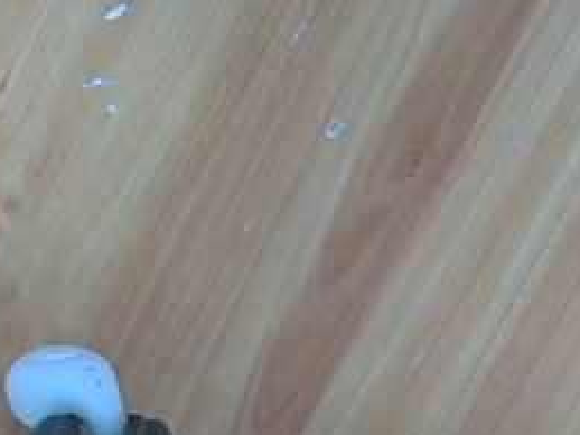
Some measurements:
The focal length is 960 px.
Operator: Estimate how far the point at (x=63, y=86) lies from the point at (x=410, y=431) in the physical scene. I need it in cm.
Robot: 8.8
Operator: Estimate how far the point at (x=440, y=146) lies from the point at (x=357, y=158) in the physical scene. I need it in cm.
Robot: 1.5
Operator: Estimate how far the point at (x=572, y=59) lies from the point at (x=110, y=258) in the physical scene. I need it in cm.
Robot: 8.5
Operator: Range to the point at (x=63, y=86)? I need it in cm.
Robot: 14.7
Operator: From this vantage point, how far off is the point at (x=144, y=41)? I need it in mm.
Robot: 151
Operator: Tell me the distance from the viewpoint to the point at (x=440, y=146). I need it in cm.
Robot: 17.1
